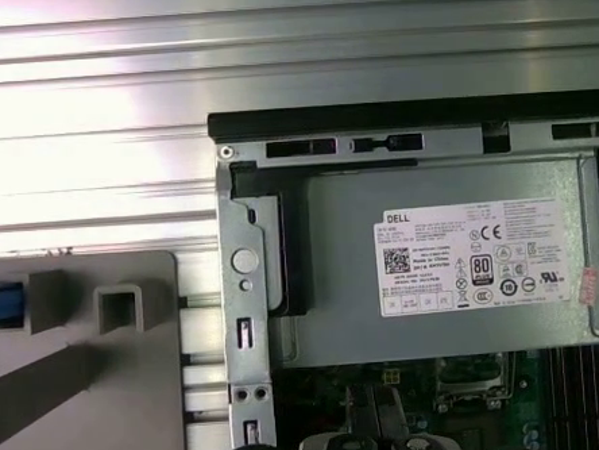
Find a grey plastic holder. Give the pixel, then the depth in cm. [53, 395], 33 centimetres
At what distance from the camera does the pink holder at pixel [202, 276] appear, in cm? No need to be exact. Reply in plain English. I don't see any pink holder in this image.
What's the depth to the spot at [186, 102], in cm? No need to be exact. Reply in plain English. It's 38 centimetres away.
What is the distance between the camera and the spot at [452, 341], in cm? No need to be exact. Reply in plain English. Estimated at 21 centimetres.
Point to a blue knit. I don't see any blue knit in this image.
